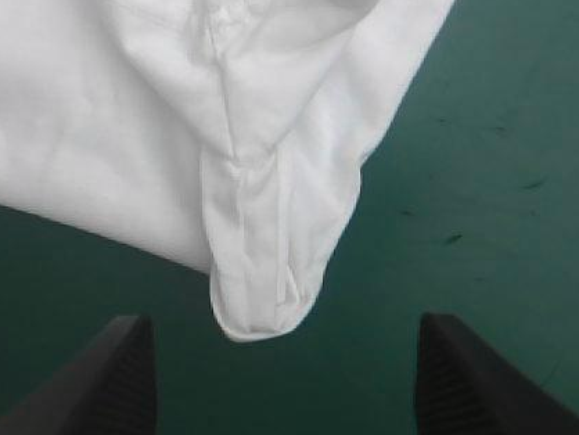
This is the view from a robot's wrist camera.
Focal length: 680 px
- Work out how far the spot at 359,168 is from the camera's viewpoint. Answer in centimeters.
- 23.9cm
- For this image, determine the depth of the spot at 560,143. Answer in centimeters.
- 23.5cm
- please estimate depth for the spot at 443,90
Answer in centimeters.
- 23.3cm
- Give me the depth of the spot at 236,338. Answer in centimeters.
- 23.7cm
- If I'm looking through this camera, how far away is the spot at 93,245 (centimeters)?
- 24.8cm
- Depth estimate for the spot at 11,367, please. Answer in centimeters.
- 25.9cm
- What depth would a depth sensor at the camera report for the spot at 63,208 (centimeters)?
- 24.5cm
